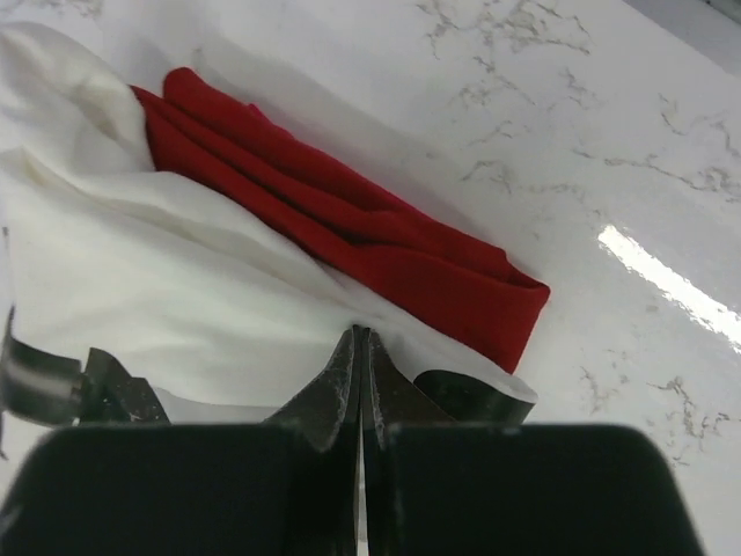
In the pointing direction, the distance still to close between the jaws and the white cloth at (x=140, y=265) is 0.9 in.
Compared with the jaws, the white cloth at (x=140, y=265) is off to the left.
